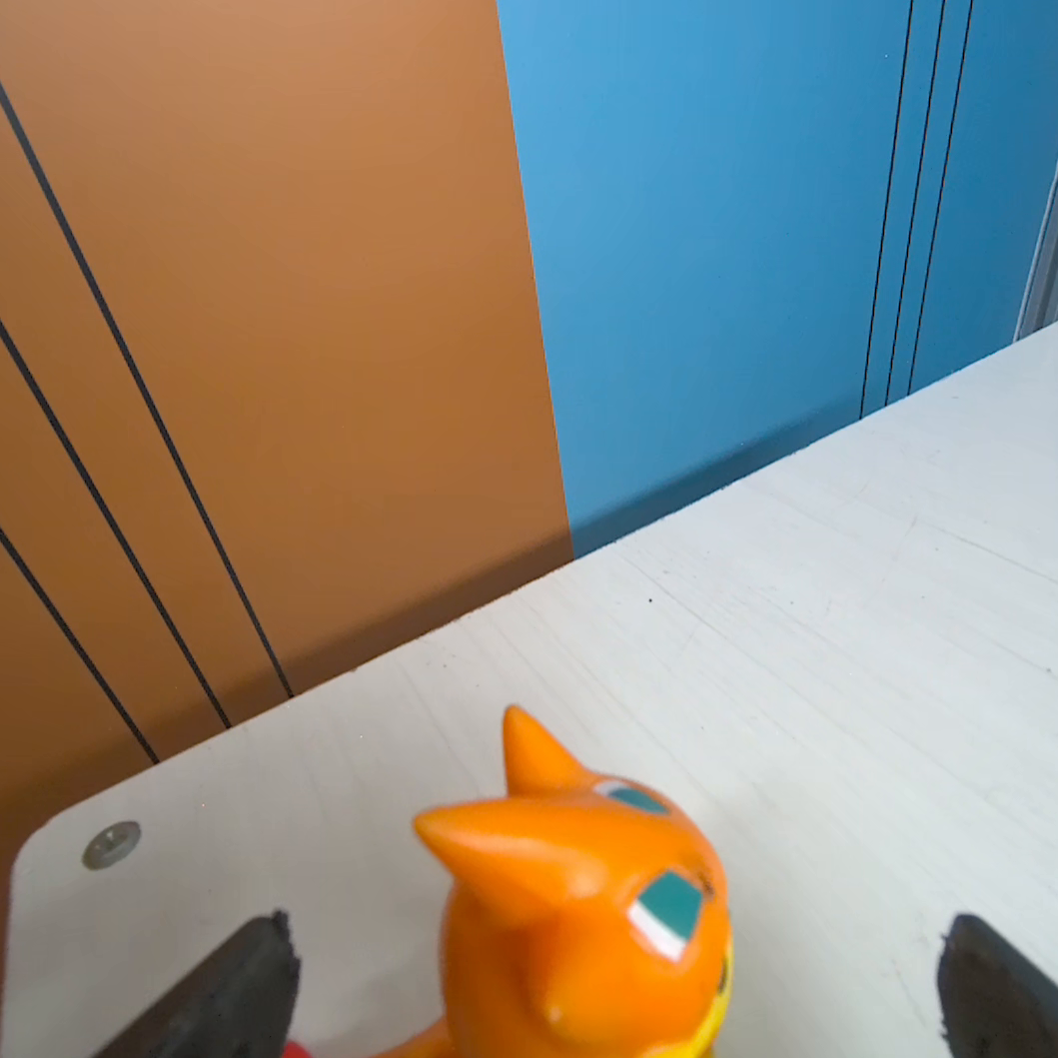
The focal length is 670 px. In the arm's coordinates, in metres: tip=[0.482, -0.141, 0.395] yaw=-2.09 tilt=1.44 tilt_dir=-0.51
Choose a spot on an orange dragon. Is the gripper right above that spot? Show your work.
Orange dragon: pixel (582, 948)
Spot straight below the gripper: (609, 959)
Gap right in the image ≈ -0.001 m
Gap up in the image ≈ -0.011 m
Image right, in the arm's axes = (cos(yaw), sin(yaw)) = (cos(-2.09), sin(-2.09)) = (-0.496, -0.868)
Image up, in the arm's axes = (-sin(yaw), cos(yaw)) = (0.868, -0.496)
Move = gap right × image right + gap up × image up = -0.001 × (-0.496, -0.868) + (-0.011) × (0.868, -0.496) = (-0.009, 0.006) m
Target = tip + move = (0.482, -0.141) + (-0.009, 0.006) = (0.473, -0.135) m
Distance to move = √((-0.009)² + 0.006²) = 0.011 m
Lined up (within 0.02 m)? 0.011 < 0.02, so yes
